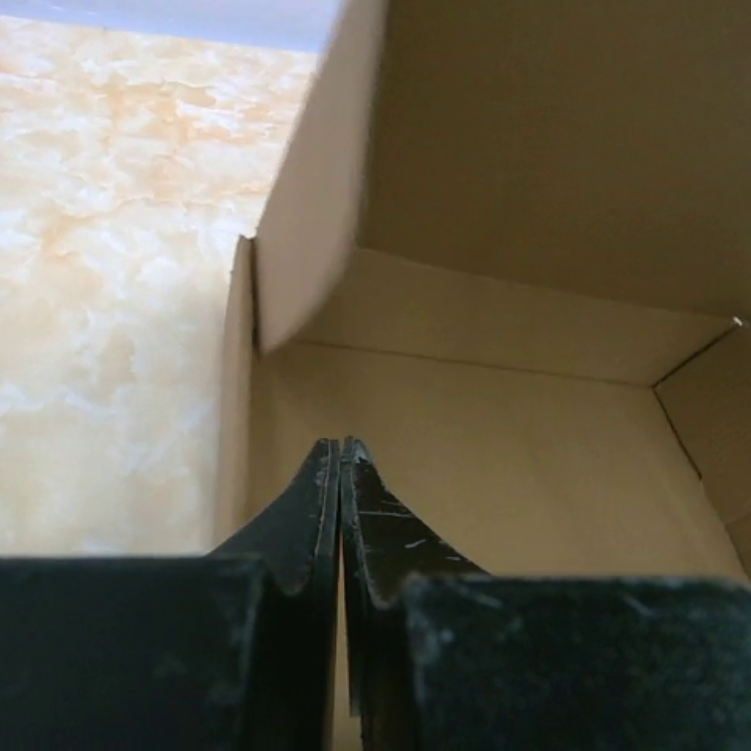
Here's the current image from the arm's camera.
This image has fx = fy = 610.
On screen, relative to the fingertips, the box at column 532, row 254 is higher.
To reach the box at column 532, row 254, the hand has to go right.
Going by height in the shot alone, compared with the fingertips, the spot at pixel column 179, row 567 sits lower.
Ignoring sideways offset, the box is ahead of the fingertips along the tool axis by 10.2 cm.
